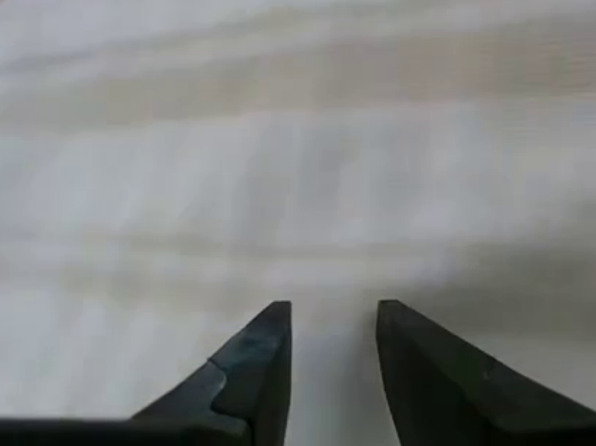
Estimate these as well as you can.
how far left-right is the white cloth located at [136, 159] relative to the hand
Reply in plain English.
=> Close to 0.073 m left.
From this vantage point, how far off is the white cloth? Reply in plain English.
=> Roughly 0.191 m from the viewpoint.
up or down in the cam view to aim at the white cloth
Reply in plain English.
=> Up in the wrist-cam view.
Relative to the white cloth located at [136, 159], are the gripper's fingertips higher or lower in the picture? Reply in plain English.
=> The gripper's fingertips are lower in the picture.
